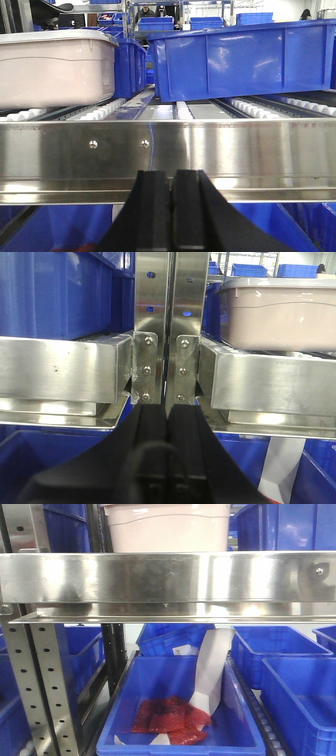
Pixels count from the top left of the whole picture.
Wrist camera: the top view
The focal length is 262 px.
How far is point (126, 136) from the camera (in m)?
0.285
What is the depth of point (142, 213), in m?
0.084
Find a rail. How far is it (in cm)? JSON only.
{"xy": [210, 147], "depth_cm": 28.6}
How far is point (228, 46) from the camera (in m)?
0.620
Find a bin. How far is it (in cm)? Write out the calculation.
Position in the image: (52, 68)
Edges: (57, 30), (60, 106)
Apparent size = sqrt((60 - 57)^2 + (106 - 30)^2) = 76 px
Physical size: about 14.7 cm
Depth = focal length * physical size / apparent size = 262 * 14.7 / 76 = 50.7 cm
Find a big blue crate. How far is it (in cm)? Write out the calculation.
Position in the image: (247, 57)
Edges: (241, 25), (246, 95)
Apparent size = sqrt((246 - 241)^2 + (95 - 25)^2) = 70 px
Physical size: about 16.5 cm
Depth = focal length * physical size / apparent size = 262 * 16.5 / 70 = 61.8 cm
